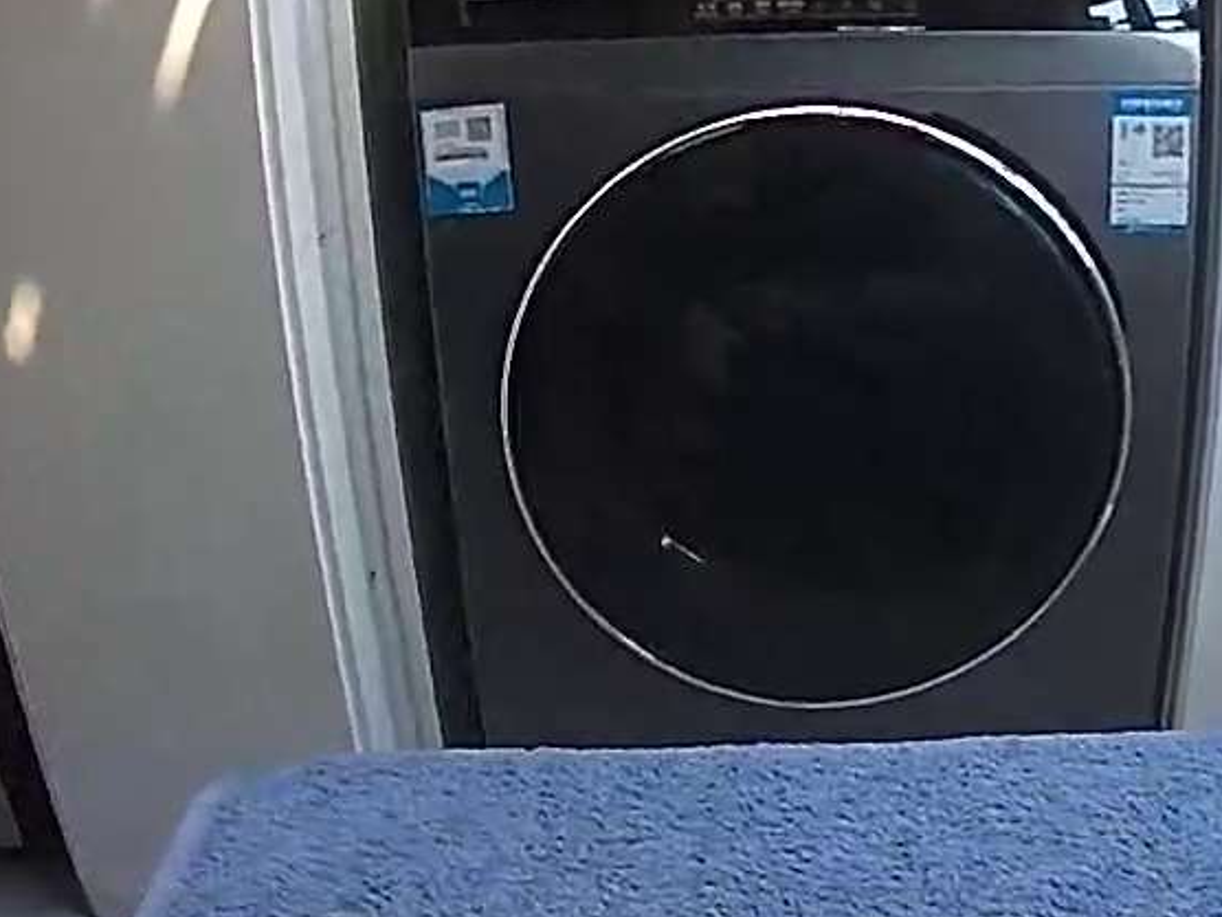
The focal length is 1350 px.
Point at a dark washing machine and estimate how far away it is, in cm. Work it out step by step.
Location: (805, 207)
Edges: (415, 305), (1200, 291)
Size in the image = sqrt((1200 - 415)^2 + (305 - 291)^2) = 785 px
Physical size: about 60.5 cm
Depth = focal length * physical size / size in the image = 1350 * 60.5 / 785 = 104.0 cm
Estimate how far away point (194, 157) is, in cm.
87.7
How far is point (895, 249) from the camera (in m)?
0.956
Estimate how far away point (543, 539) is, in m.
1.068
